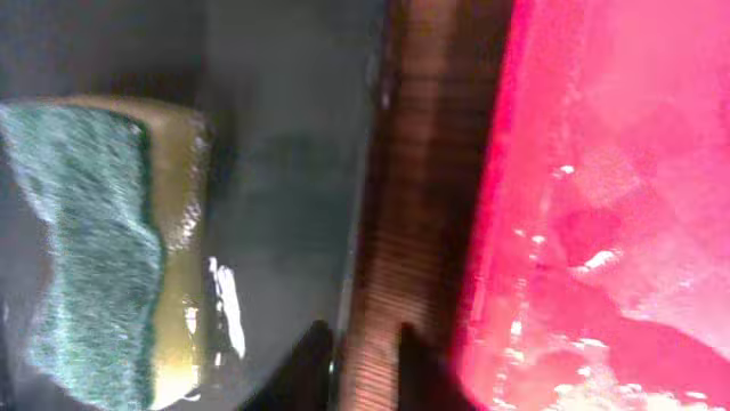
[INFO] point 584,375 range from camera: 98 millimetres
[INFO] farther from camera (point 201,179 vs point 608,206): Point 201,179
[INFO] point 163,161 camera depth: 108 millimetres
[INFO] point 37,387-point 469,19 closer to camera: Point 469,19
